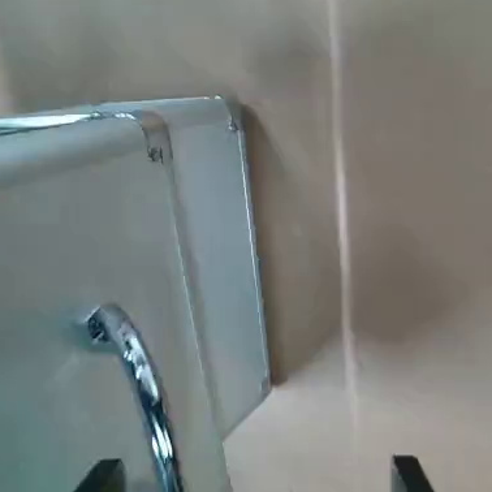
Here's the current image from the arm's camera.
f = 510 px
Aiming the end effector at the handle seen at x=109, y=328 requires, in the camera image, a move up.
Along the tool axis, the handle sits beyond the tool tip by 93mm.
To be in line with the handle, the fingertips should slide 79mm to the left.
